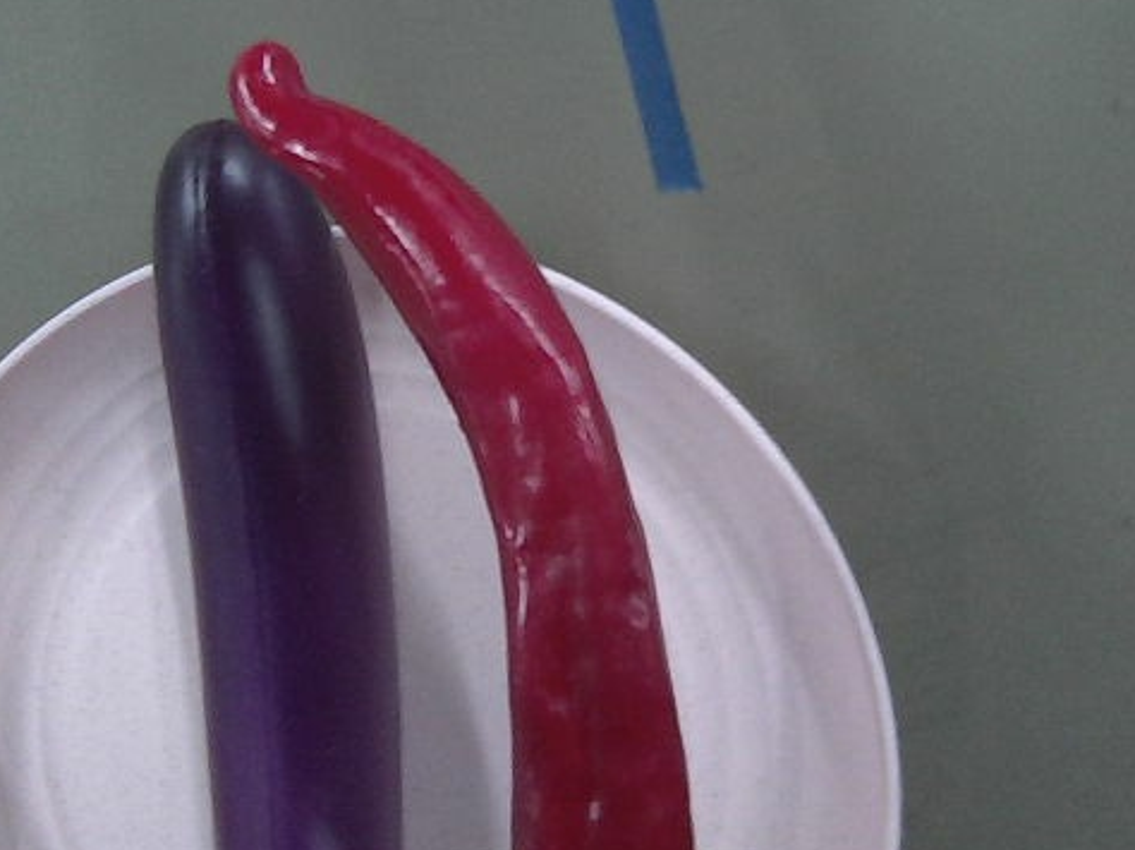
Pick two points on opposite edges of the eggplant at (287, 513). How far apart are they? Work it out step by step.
Physical span ≈ 3.8 cm
Edge pixels: (187, 524), (382, 503)
Span in pixels = √((382 - 187)² + (524 - 503)²) = 196 px
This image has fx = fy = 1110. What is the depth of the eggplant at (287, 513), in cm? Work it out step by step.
Distance = focal length · physical span / span in pixels = 1110 · 3.8 / 196 = 21.5 cm
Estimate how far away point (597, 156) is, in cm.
26.0
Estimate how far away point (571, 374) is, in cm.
15.1
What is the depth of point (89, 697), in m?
0.262
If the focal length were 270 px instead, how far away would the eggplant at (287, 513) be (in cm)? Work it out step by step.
Distance = focal length · physical span / span in pixels = 270 · 3.8 / 196 = 5.2 cm
